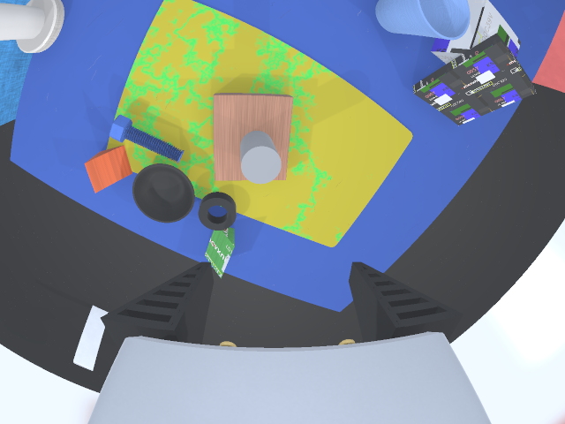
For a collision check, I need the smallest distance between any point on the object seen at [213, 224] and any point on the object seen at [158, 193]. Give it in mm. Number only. 12
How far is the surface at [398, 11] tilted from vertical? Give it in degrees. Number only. 7
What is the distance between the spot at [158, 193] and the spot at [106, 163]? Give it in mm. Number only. 92
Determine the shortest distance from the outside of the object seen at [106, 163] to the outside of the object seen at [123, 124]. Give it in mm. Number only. 15
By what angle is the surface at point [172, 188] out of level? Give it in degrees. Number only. 0
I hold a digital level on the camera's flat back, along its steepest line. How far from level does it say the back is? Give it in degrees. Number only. 33
